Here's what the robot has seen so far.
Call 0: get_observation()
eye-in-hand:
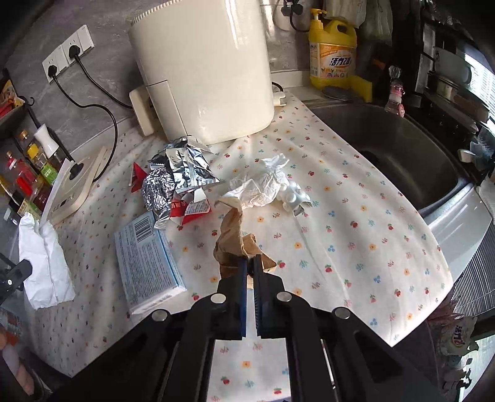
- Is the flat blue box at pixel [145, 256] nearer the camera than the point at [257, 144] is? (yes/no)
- yes
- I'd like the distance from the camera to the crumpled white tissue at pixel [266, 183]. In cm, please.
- around 19.4 centimetres
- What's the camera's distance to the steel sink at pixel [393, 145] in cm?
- around 38.2 centimetres
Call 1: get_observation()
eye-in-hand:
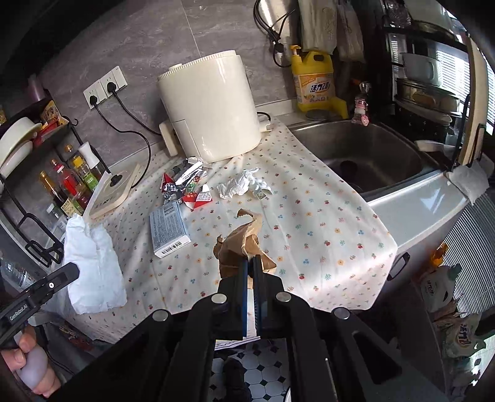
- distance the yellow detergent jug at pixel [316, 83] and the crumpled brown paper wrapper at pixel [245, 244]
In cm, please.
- around 60.1 centimetres
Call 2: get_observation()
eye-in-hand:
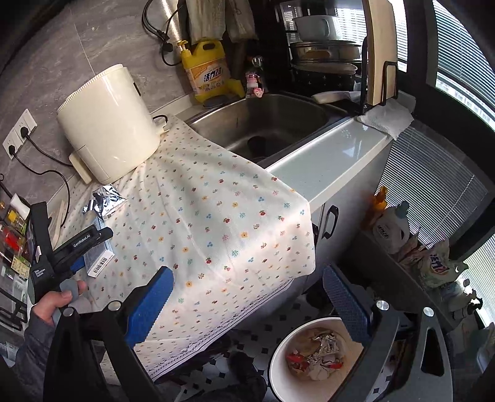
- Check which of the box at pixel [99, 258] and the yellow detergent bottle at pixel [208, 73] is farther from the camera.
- the yellow detergent bottle
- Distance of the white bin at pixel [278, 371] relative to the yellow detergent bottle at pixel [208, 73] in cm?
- around 85.7 centimetres
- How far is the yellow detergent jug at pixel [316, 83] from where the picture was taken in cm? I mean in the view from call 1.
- around 47.9 centimetres
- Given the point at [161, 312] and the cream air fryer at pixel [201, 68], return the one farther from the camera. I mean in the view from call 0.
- the cream air fryer at pixel [201, 68]
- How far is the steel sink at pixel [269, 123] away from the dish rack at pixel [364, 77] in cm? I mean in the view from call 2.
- around 35.2 centimetres
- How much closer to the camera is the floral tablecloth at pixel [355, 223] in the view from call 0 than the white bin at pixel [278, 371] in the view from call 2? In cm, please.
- 14.3 centimetres
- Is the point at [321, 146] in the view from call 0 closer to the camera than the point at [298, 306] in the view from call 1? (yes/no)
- no
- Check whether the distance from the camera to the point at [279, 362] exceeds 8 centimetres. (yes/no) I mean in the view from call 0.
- yes
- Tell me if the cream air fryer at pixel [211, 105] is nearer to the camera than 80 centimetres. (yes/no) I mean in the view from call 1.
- yes
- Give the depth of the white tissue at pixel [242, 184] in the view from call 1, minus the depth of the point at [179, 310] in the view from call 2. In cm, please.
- 12.1 centimetres
